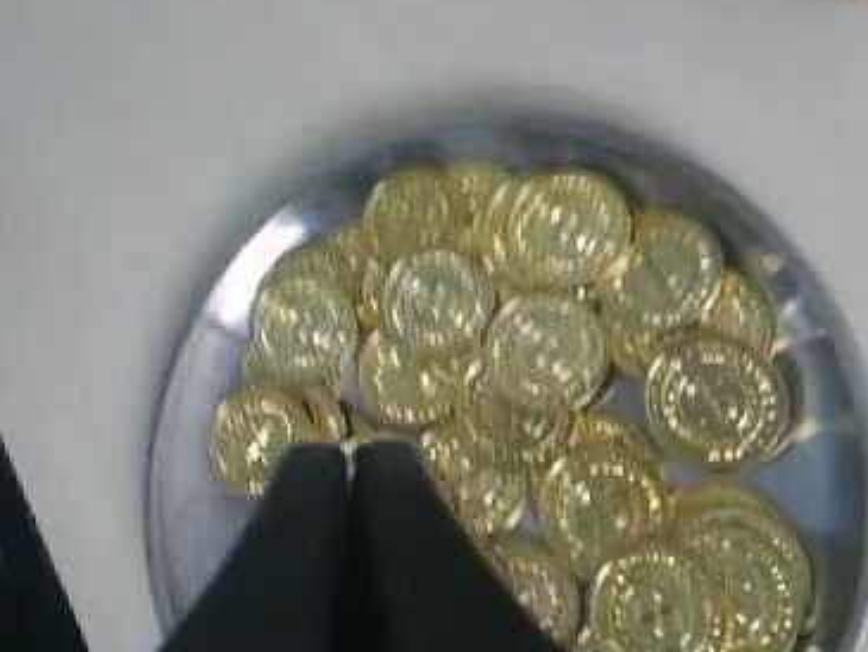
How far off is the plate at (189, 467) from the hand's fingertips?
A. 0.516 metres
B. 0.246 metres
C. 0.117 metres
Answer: B
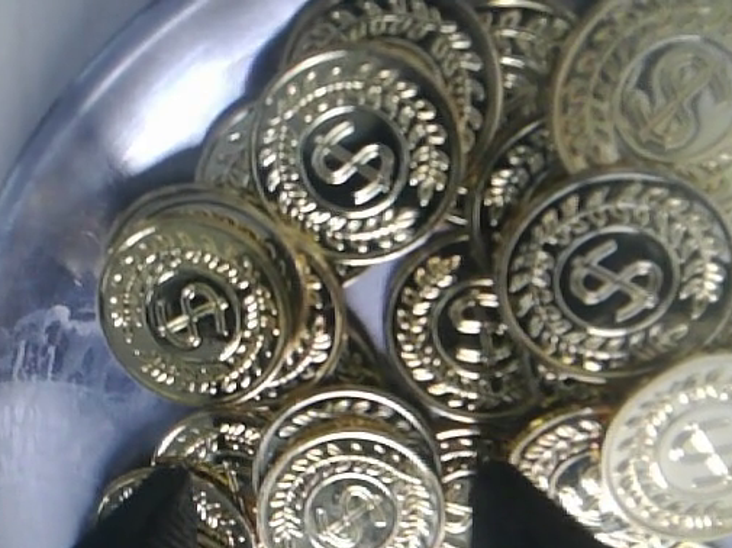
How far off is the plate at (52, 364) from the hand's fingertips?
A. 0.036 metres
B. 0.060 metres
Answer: B
